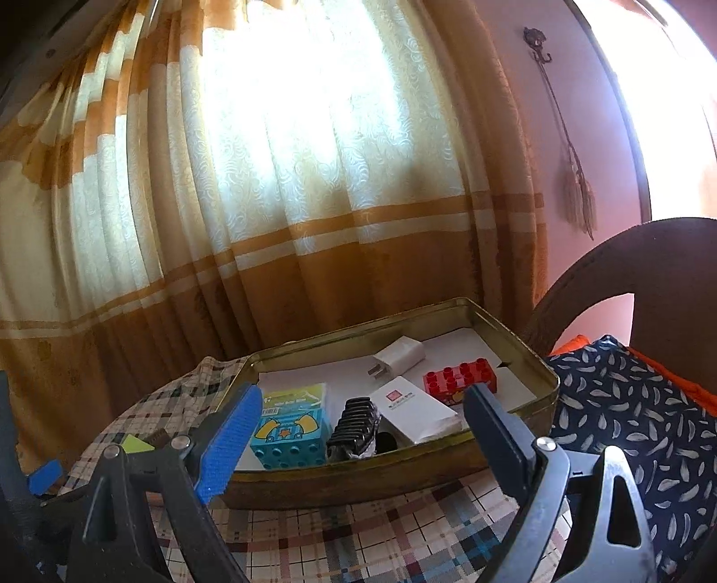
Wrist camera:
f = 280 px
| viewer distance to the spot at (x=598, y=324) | 48 cm |
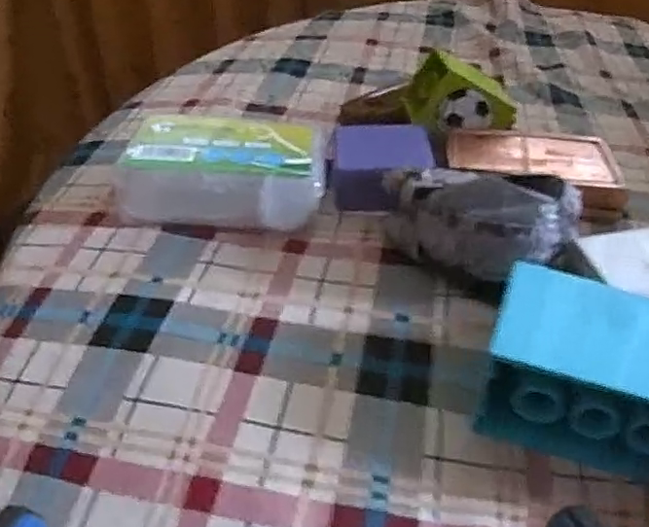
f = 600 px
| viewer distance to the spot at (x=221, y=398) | 16 cm |
